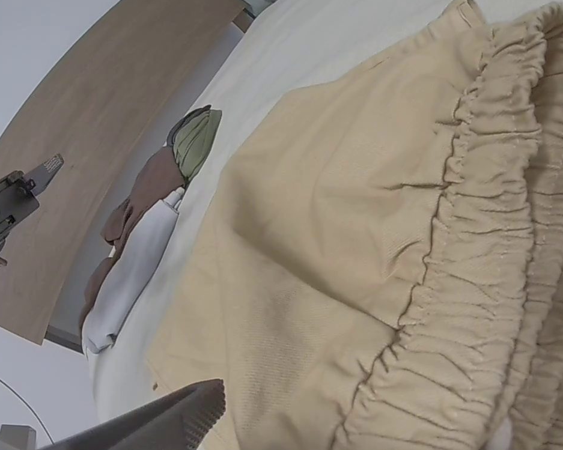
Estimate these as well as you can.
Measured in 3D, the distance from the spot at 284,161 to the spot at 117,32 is forty-seven inches.
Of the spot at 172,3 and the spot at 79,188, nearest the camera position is the spot at 79,188.
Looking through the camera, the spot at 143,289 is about eighteen inches away.
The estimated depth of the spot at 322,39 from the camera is fifteen inches.
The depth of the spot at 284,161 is seven inches.
